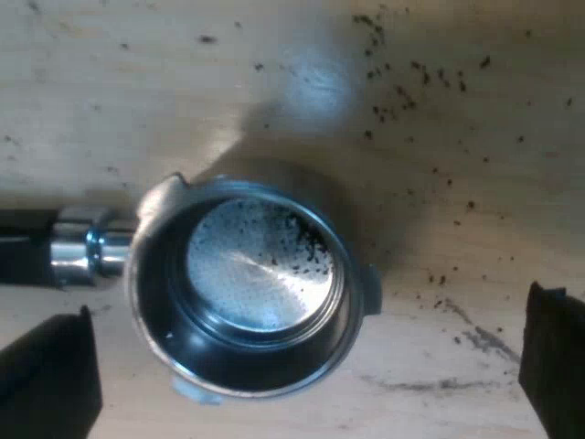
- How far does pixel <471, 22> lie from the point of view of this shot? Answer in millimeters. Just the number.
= 144
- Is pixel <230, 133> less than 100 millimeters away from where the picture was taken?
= no
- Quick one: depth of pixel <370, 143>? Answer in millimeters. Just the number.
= 159
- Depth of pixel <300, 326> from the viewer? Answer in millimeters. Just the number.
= 161
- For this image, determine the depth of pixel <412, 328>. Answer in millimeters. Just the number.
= 177
